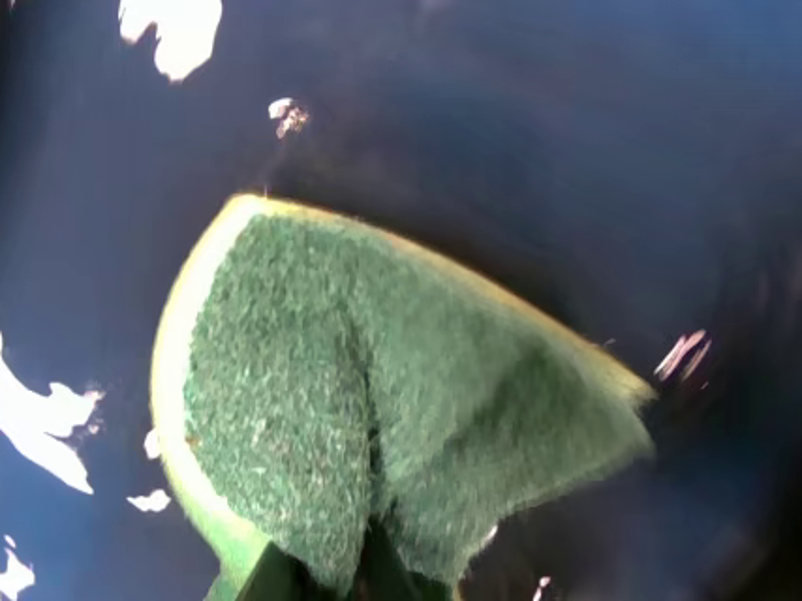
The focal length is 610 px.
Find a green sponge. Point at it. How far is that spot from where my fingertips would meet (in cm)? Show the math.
Where the fingertips would meet: at (328, 555), depth: about 9.5 cm
Green sponge: at (372, 387), depth: about 10.1 cm
Forward = object depth - fingertip depth = 10.1 - 9.5 = 0.6 cm
Right of the fingertips: about 0.7 cm
Down from the fingertips: about -2.6 cm
Straight-line distance = sqrt(forward^2 + right^2 + down^2) = sqrt(0.6^2 + 0.7^2 + (-2.6)^2) = 2.8 cm
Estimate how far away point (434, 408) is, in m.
0.101
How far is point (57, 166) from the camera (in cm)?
10.6
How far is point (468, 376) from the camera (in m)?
0.101
